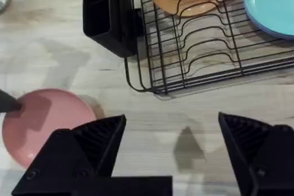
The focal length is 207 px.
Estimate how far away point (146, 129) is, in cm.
41.4
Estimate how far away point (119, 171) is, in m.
0.41
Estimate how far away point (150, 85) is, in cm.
42.5
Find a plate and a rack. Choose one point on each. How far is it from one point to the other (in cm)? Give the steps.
Plate: at (42, 121), depth ≈ 41.7 cm
Rack: at (223, 52), depth ≈ 41.2 cm
Difference across the image ≈ 38.8 cm
Depth difference = 41.7 − 41.2 = 0.5 cm
Distance = √(difference across the image² + depth difference²) = √(38.8² + 0.5²) = 38.8 cm
